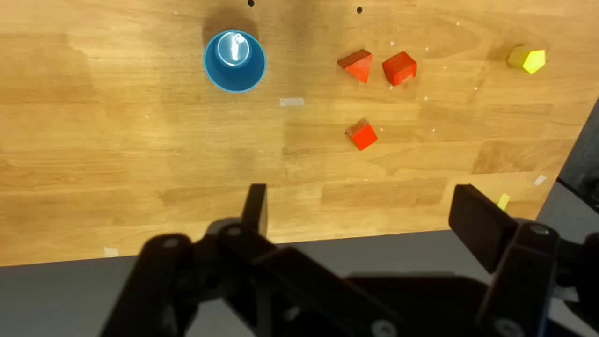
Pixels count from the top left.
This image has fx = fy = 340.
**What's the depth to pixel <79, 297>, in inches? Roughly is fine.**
about 35 in

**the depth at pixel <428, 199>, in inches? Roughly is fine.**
about 28 in

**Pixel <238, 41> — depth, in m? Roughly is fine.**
about 0.50 m

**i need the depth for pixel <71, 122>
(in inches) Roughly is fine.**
about 21 in

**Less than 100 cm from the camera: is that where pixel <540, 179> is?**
yep

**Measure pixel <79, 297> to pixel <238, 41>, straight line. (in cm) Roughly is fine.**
about 82 cm

